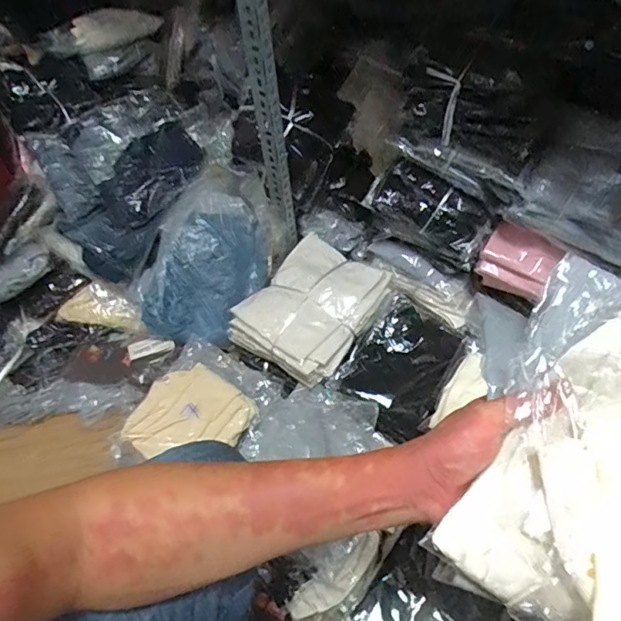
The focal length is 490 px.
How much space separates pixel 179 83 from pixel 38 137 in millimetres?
325

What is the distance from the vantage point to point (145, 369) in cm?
98.3

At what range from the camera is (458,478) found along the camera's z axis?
13.66 inches

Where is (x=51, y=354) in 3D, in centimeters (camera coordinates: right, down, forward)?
(-54.0, 9.1, 102.6)

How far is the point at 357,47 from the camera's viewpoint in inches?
37.59

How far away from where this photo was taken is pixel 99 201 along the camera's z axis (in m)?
1.044

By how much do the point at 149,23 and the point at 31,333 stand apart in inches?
26.33

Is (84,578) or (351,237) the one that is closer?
(84,578)

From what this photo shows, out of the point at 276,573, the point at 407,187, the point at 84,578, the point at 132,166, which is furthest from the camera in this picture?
the point at 132,166

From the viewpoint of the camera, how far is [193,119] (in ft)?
3.657

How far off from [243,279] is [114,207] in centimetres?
30.4

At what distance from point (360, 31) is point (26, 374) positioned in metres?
0.945

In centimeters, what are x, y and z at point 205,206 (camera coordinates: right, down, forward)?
(-21.4, -21.1, 100.5)

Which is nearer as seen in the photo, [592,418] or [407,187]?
[592,418]

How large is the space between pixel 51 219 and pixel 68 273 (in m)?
0.116

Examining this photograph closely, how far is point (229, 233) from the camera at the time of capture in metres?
1.023

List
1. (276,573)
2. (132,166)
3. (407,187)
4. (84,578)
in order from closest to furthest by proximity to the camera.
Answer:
(84,578)
(276,573)
(407,187)
(132,166)

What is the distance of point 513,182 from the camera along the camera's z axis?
781 millimetres

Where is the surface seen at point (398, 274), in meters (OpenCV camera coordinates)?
(0.177, -0.072, 0.986)

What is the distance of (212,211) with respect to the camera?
1.007 meters

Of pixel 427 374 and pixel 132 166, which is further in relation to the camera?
pixel 132 166

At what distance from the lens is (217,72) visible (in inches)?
39.82

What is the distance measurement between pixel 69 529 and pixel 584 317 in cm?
38.9
